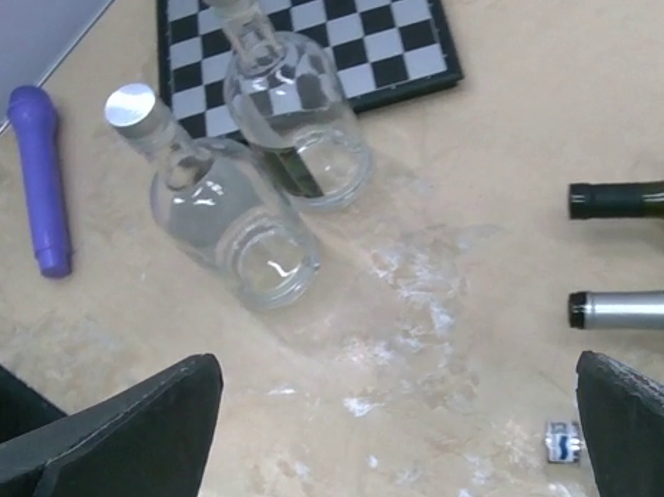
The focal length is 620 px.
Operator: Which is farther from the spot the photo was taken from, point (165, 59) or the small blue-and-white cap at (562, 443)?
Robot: Point (165, 59).
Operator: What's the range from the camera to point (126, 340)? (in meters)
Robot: 0.609 meters.
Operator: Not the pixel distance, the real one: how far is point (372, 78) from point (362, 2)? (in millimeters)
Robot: 105 millimeters.
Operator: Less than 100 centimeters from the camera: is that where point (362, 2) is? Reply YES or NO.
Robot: YES.
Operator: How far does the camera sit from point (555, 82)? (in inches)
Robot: 23.4 inches.
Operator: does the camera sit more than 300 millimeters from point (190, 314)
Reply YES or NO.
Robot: YES.
